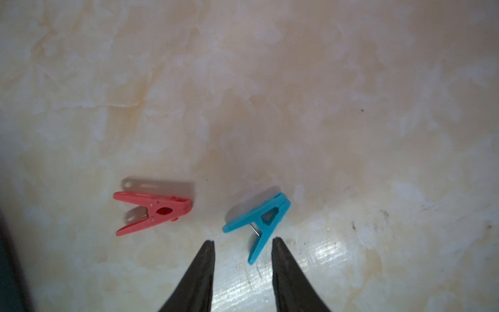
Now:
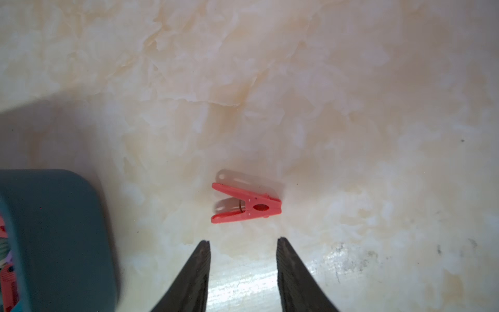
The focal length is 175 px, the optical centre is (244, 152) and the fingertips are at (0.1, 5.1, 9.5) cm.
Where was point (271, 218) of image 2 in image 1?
[180, 220]
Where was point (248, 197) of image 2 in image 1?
[150, 202]
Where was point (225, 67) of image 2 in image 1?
[119, 66]
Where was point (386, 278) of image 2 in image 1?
[306, 264]
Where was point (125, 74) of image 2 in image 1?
[15, 87]
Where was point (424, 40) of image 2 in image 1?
[314, 13]
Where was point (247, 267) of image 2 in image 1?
[167, 277]
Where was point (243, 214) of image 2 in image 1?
[147, 221]
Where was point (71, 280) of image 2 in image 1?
out of view
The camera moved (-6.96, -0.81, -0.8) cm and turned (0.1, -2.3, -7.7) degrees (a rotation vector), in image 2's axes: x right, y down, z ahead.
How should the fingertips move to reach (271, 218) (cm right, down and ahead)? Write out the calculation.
Match in image 1: (180, 220)
Lens distortion: small
Corrected for the turn = (180, 220) rotated by (-0.1, 2.3, 7.7) degrees = (179, 211)
Parallax in x = 179 − 271 = -92 px
Pixels from centre = 179 − 244 = -65 px
Depth = (focal length × move right − pixels from centre × move ahead) / parallax = (175 × (-6.96) − (-65) × (-0.8)) / (-92) = (-1218 − 52) / (-92) = -1270 / (-92) = 13.8 cm
Right of the camera ≈ 2.1 cm
Down from the camera ≈ 4.8 cm
From the fingertips = (right, down, depth) − fingertips = (2.1, 4.8, 13.8) − (0.1, 5.1, 9.5) = (2.0, -0.3, 4.3) cm
Between the fingers? no
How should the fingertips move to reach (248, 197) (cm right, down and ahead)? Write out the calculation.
Match in image 1: (150, 202)
Lens distortion: small
Corrected for the turn = (150, 202) rotated by (-0.1, 2.3, 7.7) degrees = (153, 189)
Parallax in x = 153 − 248 = -95 px
Pixels from centre = 153 − 244 = -91 px
Depth = (focal length × move right − pixels from centre × move ahead) / parallax = (175 × (-6.96) − (-91) × (-0.8)) / (-95) = (-1218 − 72.8) / (-95) = -1290.8 / (-95) = 13.6 cm
Right of the camera ≈ 0.4 cm
Down from the camera ≈ 3.3 cm
From the fingertips = (right, down, depth) − fingertips = (0.4, 3.3, 13.6) − (0.1, 5.1, 9.5) = (0.3, -1.8, 4.1) cm
Between the fingers? no
